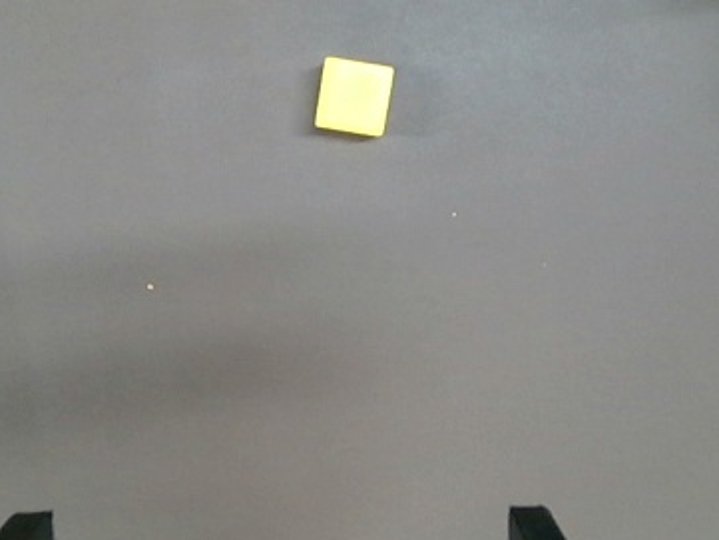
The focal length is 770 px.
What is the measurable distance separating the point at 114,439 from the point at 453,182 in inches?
13.54

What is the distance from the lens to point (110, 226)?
23.49 inches

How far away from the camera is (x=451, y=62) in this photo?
58.1cm

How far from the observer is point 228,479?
638 millimetres

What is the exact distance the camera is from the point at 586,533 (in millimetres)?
655

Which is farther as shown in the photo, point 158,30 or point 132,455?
point 132,455

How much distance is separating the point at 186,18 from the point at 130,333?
0.819 feet

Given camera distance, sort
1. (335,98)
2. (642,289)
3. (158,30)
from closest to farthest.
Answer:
(335,98)
(158,30)
(642,289)

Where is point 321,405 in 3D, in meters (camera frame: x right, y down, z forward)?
(-0.031, 0.109, 0.628)

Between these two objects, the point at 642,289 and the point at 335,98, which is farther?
the point at 642,289

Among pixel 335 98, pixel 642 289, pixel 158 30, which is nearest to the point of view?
pixel 335 98

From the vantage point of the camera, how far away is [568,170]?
0.598 m

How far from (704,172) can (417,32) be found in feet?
0.810

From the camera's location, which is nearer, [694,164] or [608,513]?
[694,164]

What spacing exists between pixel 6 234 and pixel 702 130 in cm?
54.6

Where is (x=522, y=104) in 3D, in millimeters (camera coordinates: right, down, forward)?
(124, -127, 588)

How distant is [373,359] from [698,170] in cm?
29.2

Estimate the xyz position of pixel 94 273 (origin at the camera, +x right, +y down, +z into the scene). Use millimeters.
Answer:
(-210, 3, 603)

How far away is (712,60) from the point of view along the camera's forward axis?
0.585m

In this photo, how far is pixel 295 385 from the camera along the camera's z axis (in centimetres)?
62.5

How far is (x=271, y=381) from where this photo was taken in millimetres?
624

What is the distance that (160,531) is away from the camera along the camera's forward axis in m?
0.645

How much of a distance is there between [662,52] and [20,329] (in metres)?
0.545
